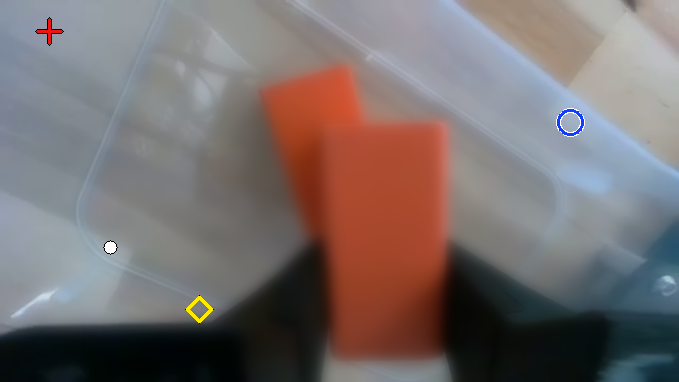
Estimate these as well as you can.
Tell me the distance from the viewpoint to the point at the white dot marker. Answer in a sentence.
It's 13.7 cm away.

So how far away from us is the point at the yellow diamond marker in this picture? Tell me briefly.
About 15.0 cm.

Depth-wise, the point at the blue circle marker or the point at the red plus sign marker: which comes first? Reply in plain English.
Going with the point at the red plus sign marker.

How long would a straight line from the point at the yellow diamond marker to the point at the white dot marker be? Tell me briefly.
Around 4.4 cm.

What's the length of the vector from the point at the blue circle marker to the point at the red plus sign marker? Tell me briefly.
Roughly 19.4 cm.

